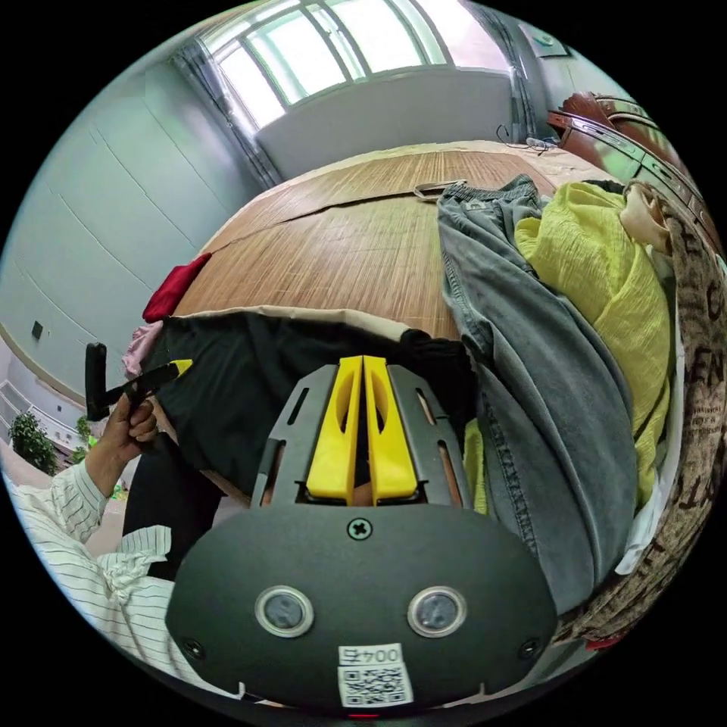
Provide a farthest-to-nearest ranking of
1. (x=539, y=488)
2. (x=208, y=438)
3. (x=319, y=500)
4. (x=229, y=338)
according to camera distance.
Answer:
(x=229, y=338)
(x=208, y=438)
(x=539, y=488)
(x=319, y=500)

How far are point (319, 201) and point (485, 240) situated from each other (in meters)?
0.746

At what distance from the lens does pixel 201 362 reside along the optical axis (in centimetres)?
41.2

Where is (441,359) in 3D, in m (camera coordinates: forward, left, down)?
(0.191, -0.070, -0.009)

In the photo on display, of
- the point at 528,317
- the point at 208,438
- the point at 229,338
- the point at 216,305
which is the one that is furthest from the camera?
the point at 216,305

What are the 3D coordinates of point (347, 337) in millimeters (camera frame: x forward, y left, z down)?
(270, 25, -40)

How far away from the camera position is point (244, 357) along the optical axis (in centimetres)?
35.2

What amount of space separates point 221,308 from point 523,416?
2.273 ft

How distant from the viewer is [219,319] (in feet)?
1.492

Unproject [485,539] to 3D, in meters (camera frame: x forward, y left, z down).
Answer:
(0.039, -0.031, 0.045)

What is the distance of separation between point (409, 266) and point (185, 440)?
53.0 cm

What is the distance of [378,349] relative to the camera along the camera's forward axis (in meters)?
0.242

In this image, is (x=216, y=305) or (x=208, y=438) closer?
(x=208, y=438)

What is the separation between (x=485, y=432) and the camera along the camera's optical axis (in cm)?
18.0

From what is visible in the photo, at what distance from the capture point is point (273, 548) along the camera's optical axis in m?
0.038

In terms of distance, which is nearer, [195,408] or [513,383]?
[513,383]

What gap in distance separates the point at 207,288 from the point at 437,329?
2.759 feet

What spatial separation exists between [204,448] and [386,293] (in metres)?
0.402

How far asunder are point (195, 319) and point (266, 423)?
1.662 feet

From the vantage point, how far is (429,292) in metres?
0.315

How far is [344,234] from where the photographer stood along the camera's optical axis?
18.74 inches

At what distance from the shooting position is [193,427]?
30.7 centimetres

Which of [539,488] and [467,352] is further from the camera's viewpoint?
[467,352]
